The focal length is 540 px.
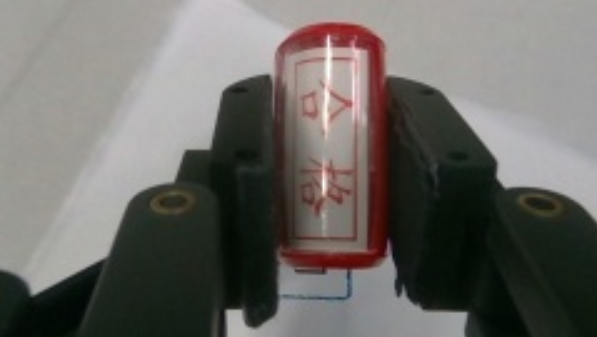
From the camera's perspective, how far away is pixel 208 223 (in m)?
0.076

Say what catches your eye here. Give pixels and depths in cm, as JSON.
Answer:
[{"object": "red stamp", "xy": [330, 146], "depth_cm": 10.4}]

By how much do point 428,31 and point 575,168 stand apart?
0.063 metres

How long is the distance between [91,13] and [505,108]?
0.136 m

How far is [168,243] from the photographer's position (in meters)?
0.071

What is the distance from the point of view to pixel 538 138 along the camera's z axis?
17.0cm

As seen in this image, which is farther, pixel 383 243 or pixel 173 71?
pixel 173 71

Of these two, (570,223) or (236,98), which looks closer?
(570,223)

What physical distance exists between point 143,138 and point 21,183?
38 millimetres

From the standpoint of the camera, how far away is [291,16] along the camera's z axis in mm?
176

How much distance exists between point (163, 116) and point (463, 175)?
10.7 cm

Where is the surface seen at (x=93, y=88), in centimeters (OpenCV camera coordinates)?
(-6.4, -2.5, 16.7)

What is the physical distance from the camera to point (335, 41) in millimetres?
106

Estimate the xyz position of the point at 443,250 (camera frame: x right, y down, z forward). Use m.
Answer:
(0.023, 0.013, 0.087)

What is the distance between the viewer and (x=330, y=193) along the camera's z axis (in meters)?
0.103

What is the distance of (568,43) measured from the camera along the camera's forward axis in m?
0.181

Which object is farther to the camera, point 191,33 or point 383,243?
point 191,33

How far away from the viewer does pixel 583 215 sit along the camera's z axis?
0.255ft
